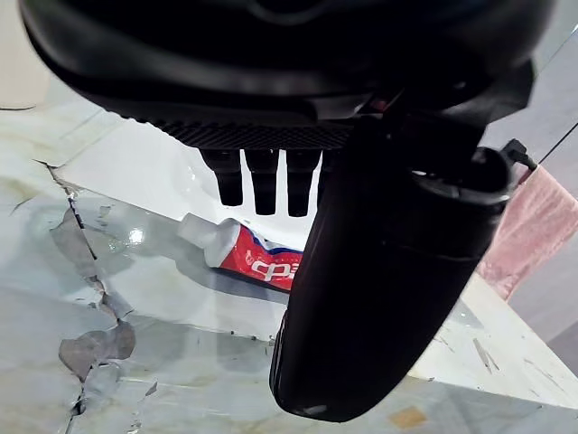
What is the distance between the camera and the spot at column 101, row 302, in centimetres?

12.2cm

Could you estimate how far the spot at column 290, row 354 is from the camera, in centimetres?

6.4cm

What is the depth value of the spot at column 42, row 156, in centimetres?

17.0cm

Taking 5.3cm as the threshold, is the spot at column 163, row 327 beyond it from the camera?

yes

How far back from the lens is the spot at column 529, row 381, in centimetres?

26.9cm

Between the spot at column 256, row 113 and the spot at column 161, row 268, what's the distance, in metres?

0.128m

